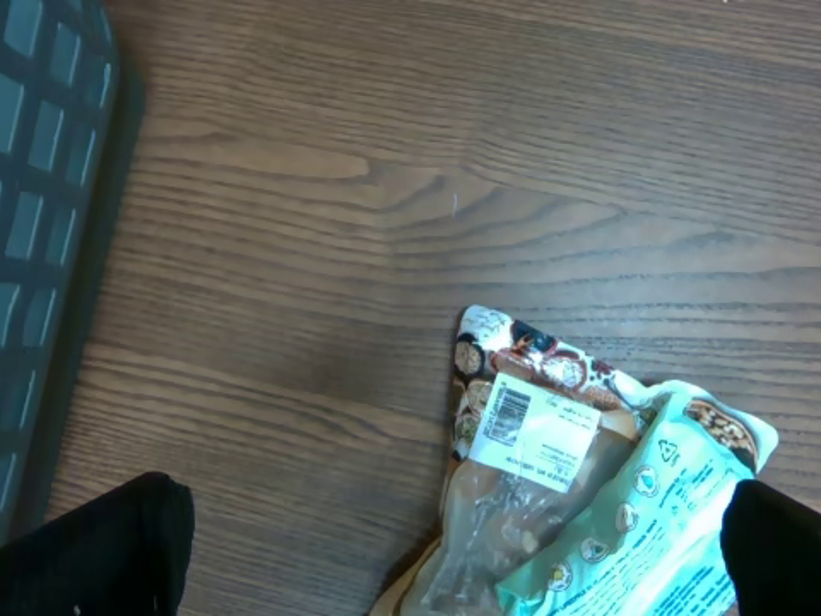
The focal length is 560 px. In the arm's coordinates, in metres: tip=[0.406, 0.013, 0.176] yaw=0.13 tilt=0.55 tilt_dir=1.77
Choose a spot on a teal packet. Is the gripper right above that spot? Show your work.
Teal packet: pixel (631, 558)
Spot straight below the gripper: (462, 418)
Offset right in the image ~ 0.069 m
Offset up in the image ~ -0.052 m
Image right, in the arm's axes = (cos(yaw), sin(yaw)) = (cos(0.13), sin(0.13)) = (0.992, 0.130)
Image up, in the arm's axes = (-sin(yaw), cos(yaw)) = (-0.130, 0.992)
Move = offset right * image right + offset up * image up = 0.069 * (0.992, 0.130) + (-0.052) * (-0.130, 0.992) = (0.075, -0.043) m
Target = tip + move = (0.406, 0.013) + (0.075, -0.043) = (0.481, -0.030) m
Length of the move = sqrt(0.075**2 + (-0.043)**2) = 0.086 m
Lined up (within 0.02 m)? 0.086 >= 0.02, so no
